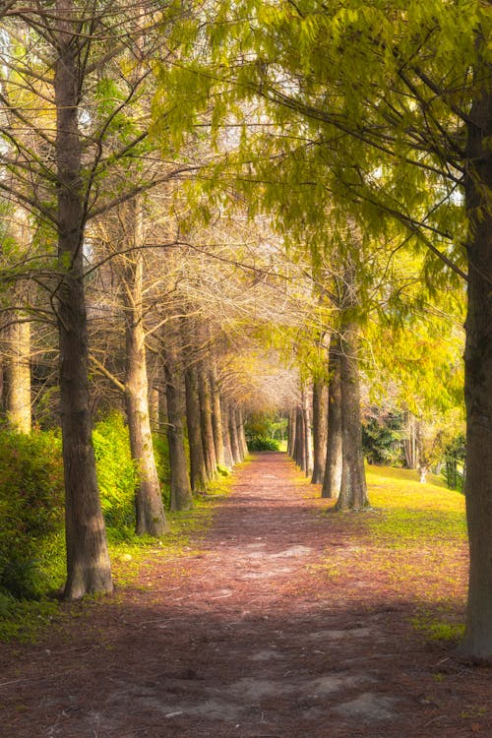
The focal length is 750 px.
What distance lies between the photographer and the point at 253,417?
7669 centimetres

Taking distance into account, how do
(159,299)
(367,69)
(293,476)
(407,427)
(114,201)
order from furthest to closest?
1. (407,427)
2. (293,476)
3. (159,299)
4. (114,201)
5. (367,69)

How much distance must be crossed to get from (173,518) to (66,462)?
9.29m

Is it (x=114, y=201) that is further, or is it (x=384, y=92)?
(x=114, y=201)

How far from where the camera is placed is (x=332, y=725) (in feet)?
15.6

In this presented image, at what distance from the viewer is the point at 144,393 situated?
15.0 m

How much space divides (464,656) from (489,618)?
1.26ft

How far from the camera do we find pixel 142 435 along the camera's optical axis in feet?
48.9

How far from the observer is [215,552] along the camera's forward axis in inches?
514

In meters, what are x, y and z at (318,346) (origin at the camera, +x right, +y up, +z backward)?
(1.57, 0.48, -16.36)

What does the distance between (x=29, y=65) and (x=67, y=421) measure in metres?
4.34

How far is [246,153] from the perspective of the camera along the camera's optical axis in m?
6.15

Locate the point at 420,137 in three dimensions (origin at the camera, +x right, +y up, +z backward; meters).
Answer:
(1.45, 1.92, -6.26)

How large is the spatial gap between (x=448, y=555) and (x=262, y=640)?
16.4ft

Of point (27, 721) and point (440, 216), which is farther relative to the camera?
point (440, 216)

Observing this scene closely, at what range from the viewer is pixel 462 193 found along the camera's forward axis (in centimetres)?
639

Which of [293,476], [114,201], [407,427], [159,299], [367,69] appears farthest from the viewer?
[407,427]

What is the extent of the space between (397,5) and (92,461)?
21.4 feet

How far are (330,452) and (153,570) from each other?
35.7ft

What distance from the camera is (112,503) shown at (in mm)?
14117

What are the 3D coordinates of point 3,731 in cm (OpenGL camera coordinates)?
(-157, -234, -487)

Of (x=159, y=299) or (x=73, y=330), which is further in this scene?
(x=159, y=299)

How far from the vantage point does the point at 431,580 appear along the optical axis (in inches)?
380
